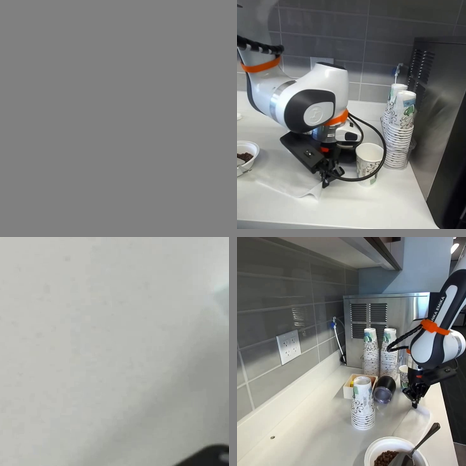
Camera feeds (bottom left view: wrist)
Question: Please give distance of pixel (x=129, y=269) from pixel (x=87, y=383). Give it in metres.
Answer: 0.044 m

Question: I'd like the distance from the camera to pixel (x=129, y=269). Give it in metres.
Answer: 0.159 m

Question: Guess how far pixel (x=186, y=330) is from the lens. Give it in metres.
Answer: 0.162 m

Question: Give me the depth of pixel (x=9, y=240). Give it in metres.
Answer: 0.165 m

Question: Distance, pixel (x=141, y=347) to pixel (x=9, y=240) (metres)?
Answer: 0.055 m

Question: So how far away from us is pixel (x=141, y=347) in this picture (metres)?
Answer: 0.166 m

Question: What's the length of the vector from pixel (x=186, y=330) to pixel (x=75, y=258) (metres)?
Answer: 0.044 m

